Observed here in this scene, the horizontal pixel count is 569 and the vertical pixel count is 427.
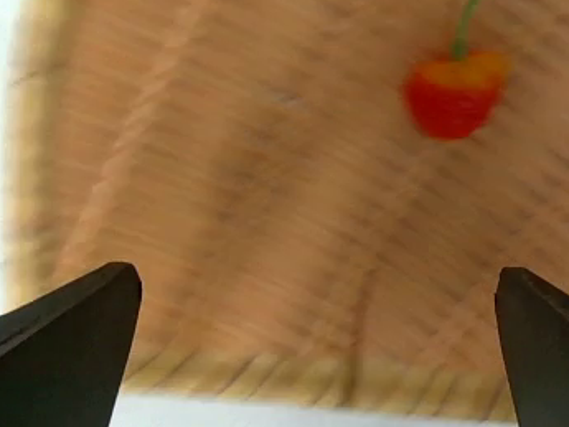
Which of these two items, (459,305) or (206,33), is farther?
(459,305)

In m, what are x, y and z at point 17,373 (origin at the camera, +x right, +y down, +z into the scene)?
(-0.040, 0.024, 0.100)

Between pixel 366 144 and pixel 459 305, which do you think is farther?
pixel 459 305

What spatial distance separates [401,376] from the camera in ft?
0.669

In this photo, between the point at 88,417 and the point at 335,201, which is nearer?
the point at 88,417

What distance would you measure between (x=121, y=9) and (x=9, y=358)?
0.314 ft

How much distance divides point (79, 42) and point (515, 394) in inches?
5.19

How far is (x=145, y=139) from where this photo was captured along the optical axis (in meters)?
0.179

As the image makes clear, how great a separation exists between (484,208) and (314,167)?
5.2 cm

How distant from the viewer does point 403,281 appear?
0.655 ft

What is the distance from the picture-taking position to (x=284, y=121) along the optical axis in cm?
17.7

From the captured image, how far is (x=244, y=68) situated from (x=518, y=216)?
0.090 meters

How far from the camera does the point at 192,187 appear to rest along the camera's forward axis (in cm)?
18.6

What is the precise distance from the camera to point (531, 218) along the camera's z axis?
0.611ft

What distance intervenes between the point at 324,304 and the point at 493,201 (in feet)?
0.200

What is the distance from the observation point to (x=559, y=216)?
7.25 inches

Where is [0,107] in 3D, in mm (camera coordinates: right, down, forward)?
(-79, -29, 186)

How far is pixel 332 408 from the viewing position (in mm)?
202

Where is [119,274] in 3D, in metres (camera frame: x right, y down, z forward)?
(-0.036, 0.013, 0.144)

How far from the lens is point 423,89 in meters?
0.171

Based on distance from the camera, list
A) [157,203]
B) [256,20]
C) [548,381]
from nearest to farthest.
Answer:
[548,381] → [256,20] → [157,203]

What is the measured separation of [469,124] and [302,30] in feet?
0.172

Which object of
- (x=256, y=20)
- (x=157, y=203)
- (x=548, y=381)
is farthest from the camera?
(x=157, y=203)
